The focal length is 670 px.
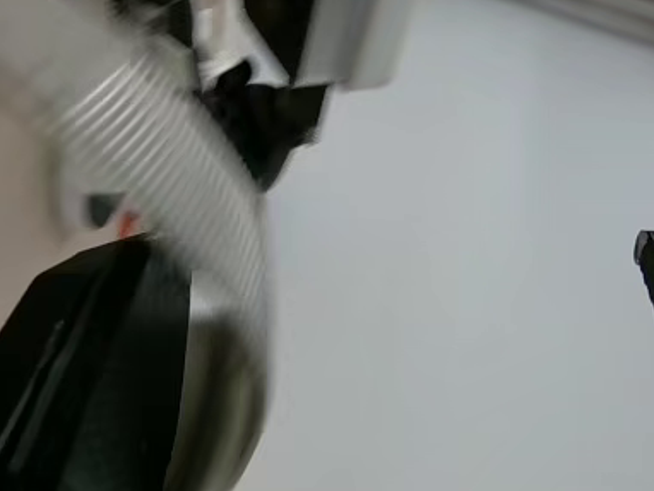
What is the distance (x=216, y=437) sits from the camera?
8.9cm

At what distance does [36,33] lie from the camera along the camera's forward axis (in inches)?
3.29

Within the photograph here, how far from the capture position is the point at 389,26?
136 mm

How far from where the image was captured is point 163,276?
0.260ft

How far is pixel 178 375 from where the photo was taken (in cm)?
8.3

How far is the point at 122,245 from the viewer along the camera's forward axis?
78 mm

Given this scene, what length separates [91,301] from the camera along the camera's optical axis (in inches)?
2.75

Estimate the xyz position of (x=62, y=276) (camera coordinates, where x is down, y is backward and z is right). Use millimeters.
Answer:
(3, -75, -29)

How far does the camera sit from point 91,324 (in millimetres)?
67

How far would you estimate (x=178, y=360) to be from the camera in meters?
0.08
